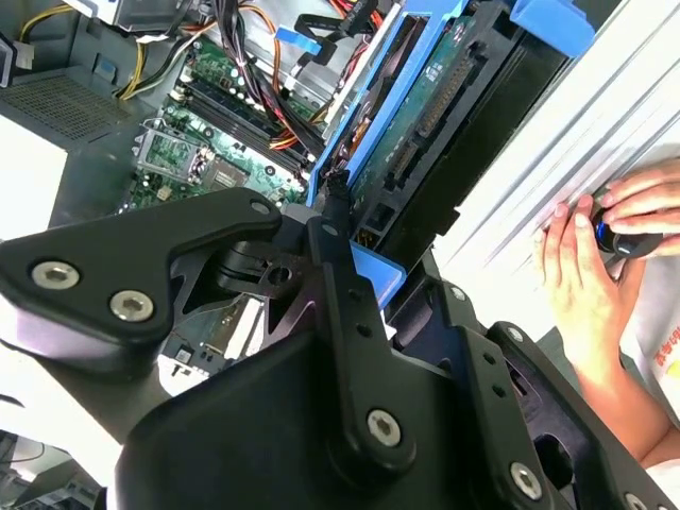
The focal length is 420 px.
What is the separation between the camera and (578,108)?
16.35 inches

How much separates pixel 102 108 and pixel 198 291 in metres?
0.371

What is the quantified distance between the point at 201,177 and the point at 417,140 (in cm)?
39.8

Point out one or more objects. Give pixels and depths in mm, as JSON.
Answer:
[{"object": "disk", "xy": [425, 117], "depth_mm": 114}]

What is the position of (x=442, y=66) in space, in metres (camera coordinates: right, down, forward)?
(0.028, -0.049, 0.111)

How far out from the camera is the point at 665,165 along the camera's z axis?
0.413 metres

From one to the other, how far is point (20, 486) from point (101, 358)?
2833mm

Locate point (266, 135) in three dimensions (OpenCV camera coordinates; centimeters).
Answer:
(-7.4, -12.0, 43.1)

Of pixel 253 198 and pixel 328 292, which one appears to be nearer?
pixel 328 292

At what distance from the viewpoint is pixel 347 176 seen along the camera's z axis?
0.508 ft

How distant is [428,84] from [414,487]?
0.098 metres

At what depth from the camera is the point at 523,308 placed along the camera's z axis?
53.9 centimetres

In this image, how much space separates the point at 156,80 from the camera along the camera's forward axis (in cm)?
41.9

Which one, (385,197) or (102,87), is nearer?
(385,197)

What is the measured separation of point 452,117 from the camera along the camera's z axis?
11.2cm

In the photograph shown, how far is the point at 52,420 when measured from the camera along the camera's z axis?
6.6 cm

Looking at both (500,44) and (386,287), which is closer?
(500,44)

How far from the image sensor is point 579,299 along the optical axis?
45.7cm
